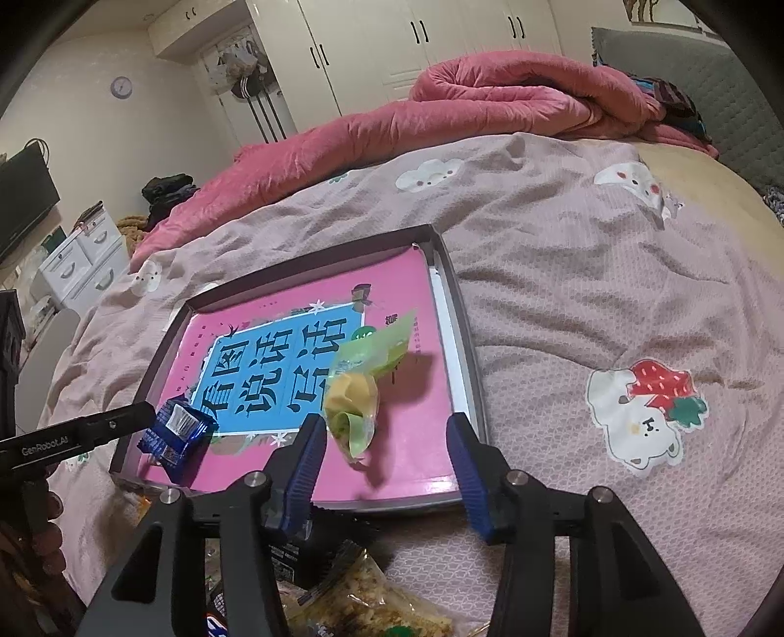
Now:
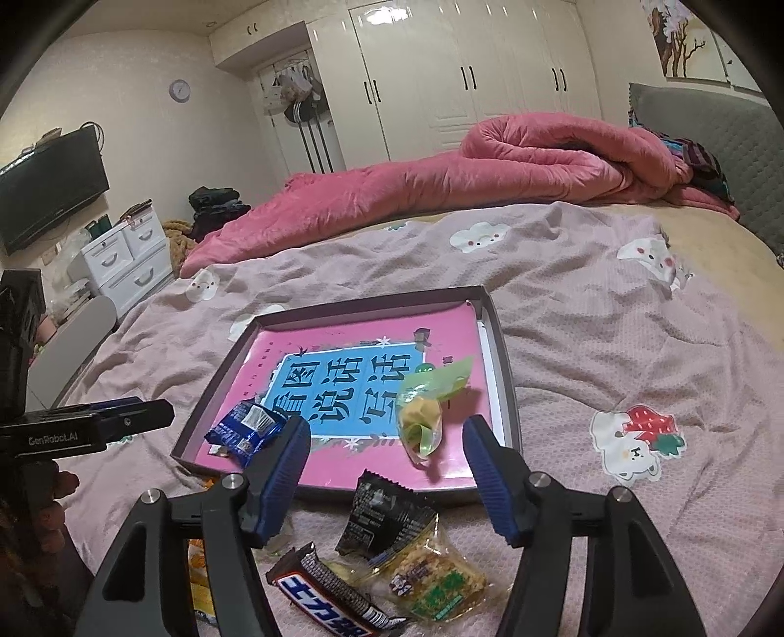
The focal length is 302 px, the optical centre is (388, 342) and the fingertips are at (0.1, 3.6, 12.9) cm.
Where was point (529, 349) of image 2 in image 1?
[496, 294]
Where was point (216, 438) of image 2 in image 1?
[145, 447]
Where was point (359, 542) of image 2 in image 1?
[282, 575]
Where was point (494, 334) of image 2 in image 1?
[448, 282]
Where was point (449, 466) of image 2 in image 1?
[394, 465]
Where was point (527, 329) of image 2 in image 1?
[491, 270]
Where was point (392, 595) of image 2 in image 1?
out of view
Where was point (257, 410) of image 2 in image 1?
[178, 410]
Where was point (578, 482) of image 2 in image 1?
[576, 475]
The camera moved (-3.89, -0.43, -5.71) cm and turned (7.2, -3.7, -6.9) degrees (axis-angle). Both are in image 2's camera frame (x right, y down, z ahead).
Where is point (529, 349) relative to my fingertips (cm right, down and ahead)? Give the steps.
Same point in image 1: (496, 294)
Lens distortion: small
Without the rotation = (496, 294) rotated by (-7.2, 3.7, 6.9) degrees = (520, 346)
Parallax in x = 520 − 529 = -9 px, too small to triangulate
Estimated depth ≈ 25.8 cm
Right of the camera ≈ 13.1 cm
Down from the camera ≈ 0.6 cm
From the fingertips = (right, down, depth) − fingertips = (13.1, 0.6, 25.8) − (0.1, 3.6, 12.9) = (13.0, -3.0, 12.9) cm
Between the fingers? no
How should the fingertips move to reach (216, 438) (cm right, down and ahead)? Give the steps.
Same point in image 1: (145, 447)
Lens distortion: too large to triangulate
Estimated depth ≈ 24.1 cm
Right of the camera ≈ -16.3 cm
Down from the camera ≈ 9.1 cm
From the fingertips = (right, down, depth) − fingertips = (-16.3, 9.1, 24.1) − (0.1, 3.6, 12.9) = (-16.4, 5.5, 11.2) cm
Between the fingers? no
